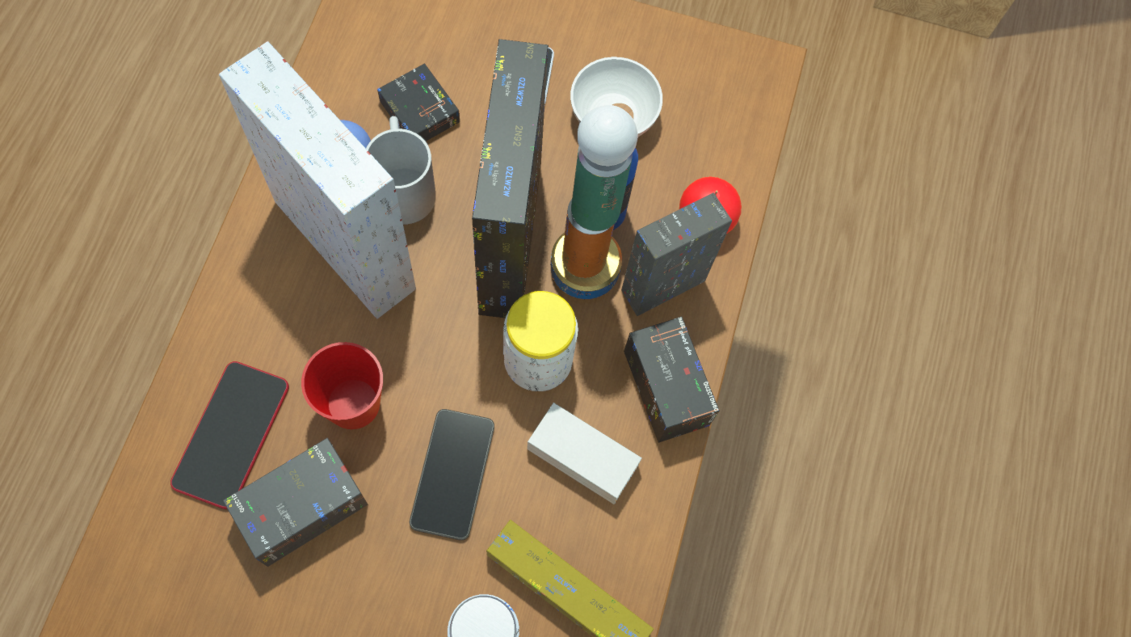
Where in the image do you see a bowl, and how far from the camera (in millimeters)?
(618, 87), 1445 millimeters

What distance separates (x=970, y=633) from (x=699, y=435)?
3.526 feet

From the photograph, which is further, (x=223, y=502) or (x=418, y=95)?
(x=418, y=95)

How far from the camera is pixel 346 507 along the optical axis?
47.56 inches

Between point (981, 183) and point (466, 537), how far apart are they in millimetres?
1622

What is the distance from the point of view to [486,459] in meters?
1.27

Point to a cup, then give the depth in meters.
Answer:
[343, 384], 1.299 meters

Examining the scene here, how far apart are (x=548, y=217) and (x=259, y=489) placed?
1.556ft

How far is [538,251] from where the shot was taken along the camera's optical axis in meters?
1.37

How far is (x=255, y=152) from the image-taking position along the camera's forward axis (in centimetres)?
124.2

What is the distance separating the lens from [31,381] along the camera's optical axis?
215.2 centimetres

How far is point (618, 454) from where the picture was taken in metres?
1.25

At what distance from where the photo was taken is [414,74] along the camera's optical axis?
1414mm

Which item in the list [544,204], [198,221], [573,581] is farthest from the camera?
[198,221]

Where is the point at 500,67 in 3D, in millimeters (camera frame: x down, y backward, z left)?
(-256, -1143, 66)

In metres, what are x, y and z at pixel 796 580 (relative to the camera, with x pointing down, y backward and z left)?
(0.489, -2.096, -0.433)

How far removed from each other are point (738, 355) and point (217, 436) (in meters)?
1.23

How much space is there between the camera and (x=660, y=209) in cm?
140.0

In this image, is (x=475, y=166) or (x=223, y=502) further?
(x=475, y=166)
